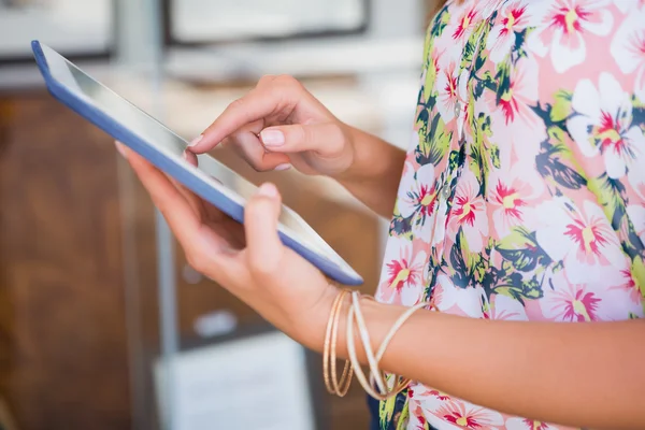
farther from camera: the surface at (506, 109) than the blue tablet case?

Yes.

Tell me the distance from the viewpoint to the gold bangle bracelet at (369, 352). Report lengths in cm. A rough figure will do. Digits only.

62

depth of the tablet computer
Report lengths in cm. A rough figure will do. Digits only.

59

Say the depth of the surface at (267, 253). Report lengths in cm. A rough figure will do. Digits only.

60

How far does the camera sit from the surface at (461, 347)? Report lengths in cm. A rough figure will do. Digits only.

61

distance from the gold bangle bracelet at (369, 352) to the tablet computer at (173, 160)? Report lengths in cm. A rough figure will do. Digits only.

16

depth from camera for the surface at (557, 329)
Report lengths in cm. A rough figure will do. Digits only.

60

